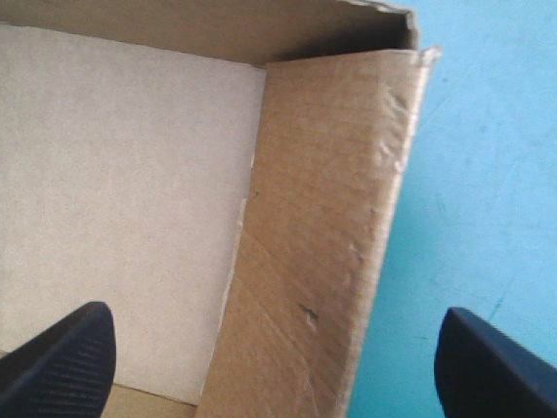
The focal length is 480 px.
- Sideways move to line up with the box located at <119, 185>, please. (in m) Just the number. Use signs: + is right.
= -0.079
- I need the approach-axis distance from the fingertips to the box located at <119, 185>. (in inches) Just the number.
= 5.2
